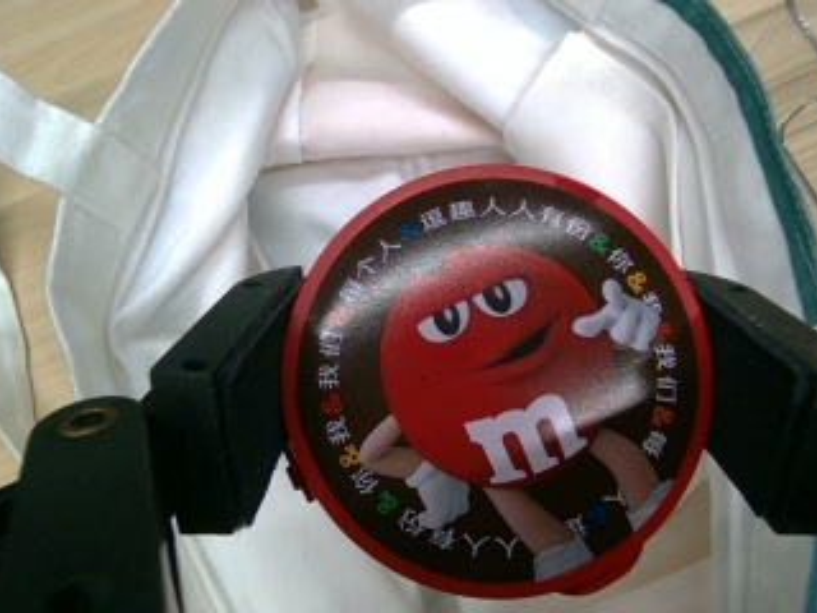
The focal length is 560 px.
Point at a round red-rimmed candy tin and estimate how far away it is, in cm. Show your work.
Position in the image: (499, 361)
Edges: (284, 381), (711, 381)
Size in the image = 711 - 284 = 427 px
Actual size ~ 5.9 cm
Distance from the camera = focal length * actual size / size in the image = 560 * 5.9 / 427 = 7.7 cm
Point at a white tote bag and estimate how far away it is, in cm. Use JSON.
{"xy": [284, 108], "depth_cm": 23.2}
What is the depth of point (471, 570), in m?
0.07
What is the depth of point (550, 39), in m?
0.23
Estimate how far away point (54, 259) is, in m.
0.16
